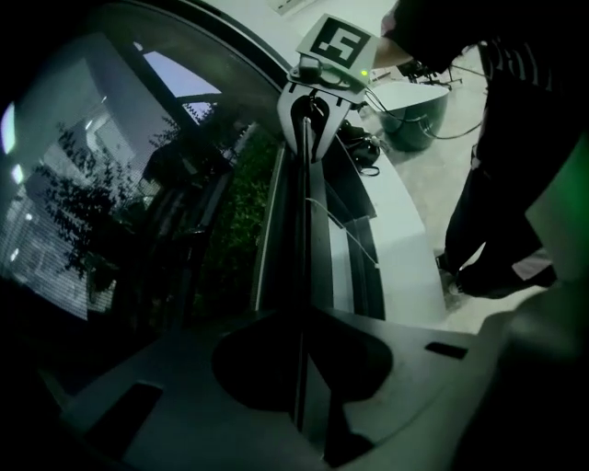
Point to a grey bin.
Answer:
(414, 115)

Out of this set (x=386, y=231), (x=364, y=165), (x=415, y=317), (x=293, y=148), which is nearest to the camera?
(x=293, y=148)

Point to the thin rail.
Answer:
(301, 238)

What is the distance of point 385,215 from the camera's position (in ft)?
2.44

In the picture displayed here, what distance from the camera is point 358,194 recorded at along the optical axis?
2.144 ft

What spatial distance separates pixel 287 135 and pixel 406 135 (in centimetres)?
142.9

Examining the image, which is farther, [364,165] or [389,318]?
[364,165]

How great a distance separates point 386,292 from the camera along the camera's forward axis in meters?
0.62

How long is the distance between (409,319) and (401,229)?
0.47m

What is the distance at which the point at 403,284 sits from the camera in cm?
58.7

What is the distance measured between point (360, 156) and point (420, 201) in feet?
1.99

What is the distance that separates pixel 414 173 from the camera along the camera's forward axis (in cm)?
94.3

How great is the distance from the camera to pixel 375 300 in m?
0.61

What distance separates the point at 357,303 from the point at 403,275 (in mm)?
283

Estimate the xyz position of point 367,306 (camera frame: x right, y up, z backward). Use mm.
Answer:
(355, -359, -609)

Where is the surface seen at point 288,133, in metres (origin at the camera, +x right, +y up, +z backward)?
(-0.012, 0.146, -0.173)

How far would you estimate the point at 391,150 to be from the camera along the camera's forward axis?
3.719ft

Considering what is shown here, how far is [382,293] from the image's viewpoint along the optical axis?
61.0 centimetres

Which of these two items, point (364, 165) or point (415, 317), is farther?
point (364, 165)
